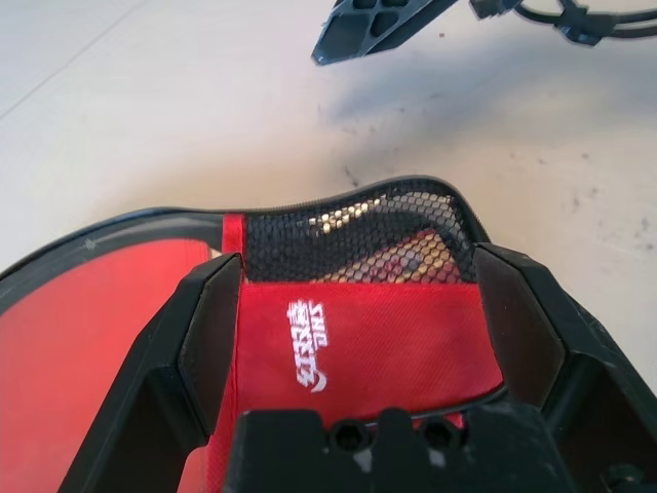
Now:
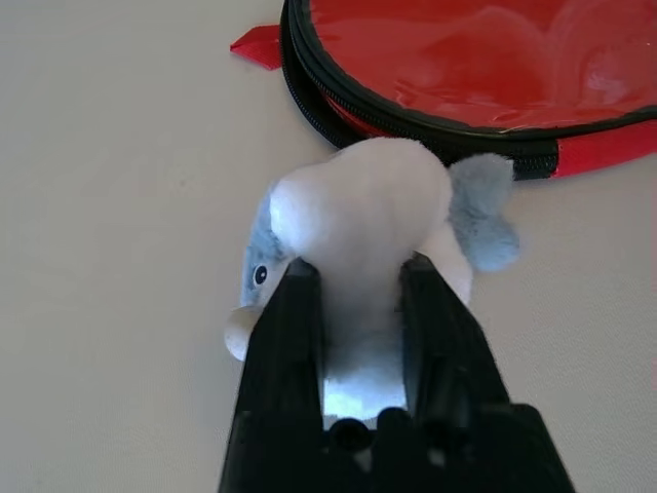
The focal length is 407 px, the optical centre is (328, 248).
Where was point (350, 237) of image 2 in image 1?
out of view
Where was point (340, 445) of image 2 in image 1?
on the gripper
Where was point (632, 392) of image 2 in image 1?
out of view
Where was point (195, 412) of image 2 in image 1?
out of view
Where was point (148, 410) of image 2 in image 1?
out of view
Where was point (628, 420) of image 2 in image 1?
out of view
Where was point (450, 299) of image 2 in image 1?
on the gripper
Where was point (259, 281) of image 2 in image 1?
out of view
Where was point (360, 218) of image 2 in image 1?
out of view
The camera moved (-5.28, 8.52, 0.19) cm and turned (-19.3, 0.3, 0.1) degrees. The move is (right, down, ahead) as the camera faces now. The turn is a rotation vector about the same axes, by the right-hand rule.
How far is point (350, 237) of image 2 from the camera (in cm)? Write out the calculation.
Match in image 1: out of view, so can't triangulate
Depth by eye ≈ 10.7 cm
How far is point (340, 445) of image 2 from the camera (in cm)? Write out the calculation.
Match in image 1: it moves with the camera, so can't triangulate
Depth by eye ≈ 6.3 cm
